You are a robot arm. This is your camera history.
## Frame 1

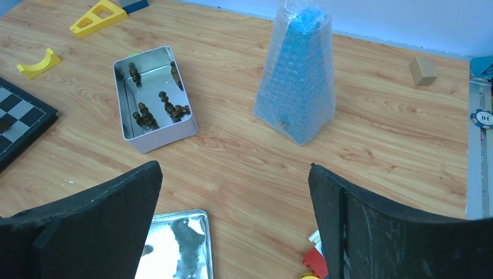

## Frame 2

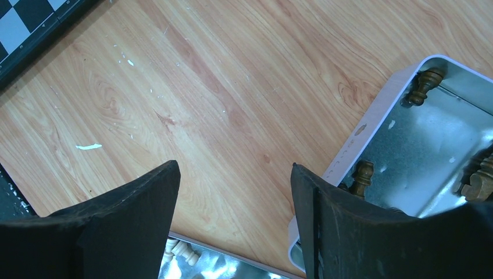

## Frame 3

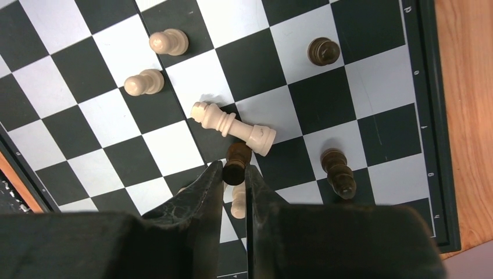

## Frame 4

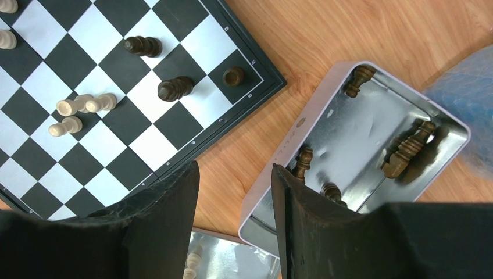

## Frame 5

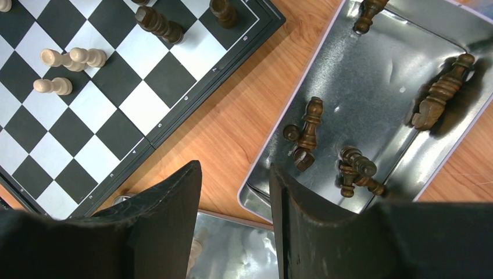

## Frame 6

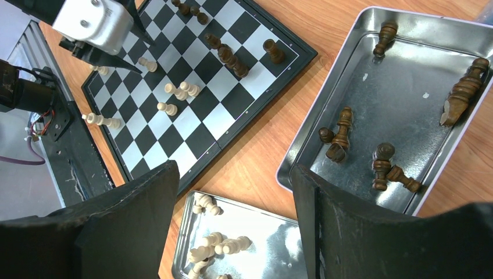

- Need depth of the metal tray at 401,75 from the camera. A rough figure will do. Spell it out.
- twenty-five centimetres
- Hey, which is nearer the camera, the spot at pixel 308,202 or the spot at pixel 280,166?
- the spot at pixel 308,202
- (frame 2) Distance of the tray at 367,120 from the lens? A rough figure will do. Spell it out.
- twenty-one centimetres
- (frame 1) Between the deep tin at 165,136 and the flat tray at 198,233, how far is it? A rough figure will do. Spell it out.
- sixteen centimetres
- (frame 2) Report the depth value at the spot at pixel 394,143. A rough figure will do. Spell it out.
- twenty-two centimetres
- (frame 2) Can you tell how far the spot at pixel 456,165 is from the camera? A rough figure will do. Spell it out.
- twenty-two centimetres
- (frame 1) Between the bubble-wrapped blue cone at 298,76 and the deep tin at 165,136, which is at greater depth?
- the deep tin
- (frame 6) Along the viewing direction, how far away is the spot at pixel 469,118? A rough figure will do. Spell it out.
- nineteen centimetres
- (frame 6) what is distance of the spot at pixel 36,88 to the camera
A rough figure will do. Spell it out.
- fifty-one centimetres
